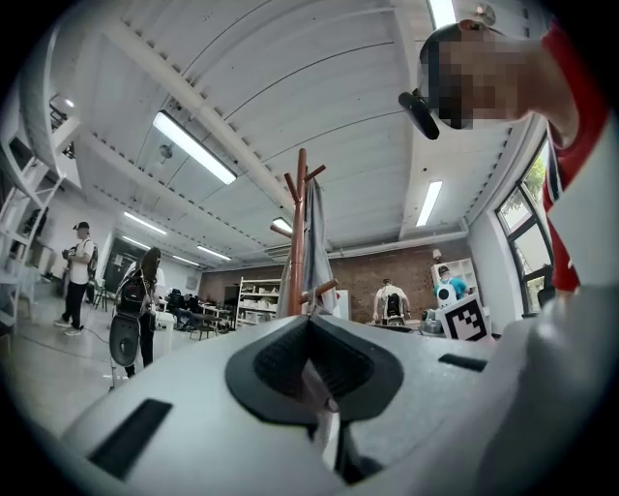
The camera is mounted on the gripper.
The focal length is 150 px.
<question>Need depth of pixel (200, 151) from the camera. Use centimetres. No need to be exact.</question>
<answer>118</answer>
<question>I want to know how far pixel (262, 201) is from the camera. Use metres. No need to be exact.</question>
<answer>2.63</answer>
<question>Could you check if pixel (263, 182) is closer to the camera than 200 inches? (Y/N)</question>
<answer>Y</answer>
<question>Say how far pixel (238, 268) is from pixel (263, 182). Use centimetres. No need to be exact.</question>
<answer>459</answer>
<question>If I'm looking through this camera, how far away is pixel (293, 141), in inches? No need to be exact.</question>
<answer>62</answer>
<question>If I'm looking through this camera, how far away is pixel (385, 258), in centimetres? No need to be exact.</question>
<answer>375</answer>
